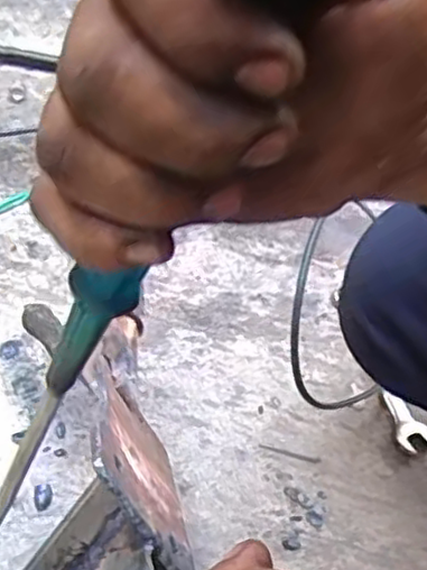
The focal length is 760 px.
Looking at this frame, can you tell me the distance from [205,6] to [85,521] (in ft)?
0.948

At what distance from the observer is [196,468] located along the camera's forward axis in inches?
20.98

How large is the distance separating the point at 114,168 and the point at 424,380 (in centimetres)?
28.2

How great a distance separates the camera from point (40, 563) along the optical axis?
1.209 ft

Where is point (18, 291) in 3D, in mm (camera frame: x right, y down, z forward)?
(-166, 5, 632)

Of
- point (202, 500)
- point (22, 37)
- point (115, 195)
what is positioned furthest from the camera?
point (22, 37)

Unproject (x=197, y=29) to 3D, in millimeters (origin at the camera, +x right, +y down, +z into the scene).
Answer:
(-4, -49, 155)

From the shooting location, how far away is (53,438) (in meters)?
0.532

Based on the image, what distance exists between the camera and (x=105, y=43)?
0.534 feet

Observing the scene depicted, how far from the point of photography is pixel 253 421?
56.8 centimetres

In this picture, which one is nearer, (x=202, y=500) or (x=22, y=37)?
(x=202, y=500)

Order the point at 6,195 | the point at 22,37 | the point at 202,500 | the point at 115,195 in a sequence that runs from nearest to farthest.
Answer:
the point at 115,195
the point at 202,500
the point at 6,195
the point at 22,37

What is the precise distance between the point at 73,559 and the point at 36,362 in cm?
22.4

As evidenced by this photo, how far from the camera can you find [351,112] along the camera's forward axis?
0.196m

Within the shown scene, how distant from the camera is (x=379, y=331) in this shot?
0.414m

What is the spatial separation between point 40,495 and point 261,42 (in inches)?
16.32

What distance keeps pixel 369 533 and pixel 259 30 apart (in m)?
0.431

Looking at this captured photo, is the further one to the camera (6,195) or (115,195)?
(6,195)

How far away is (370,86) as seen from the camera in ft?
0.626

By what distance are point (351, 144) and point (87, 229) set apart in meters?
0.074

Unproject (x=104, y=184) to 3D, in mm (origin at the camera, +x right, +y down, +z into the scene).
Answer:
(-26, -23, 178)

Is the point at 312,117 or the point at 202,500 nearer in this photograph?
the point at 312,117

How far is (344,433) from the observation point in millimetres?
572
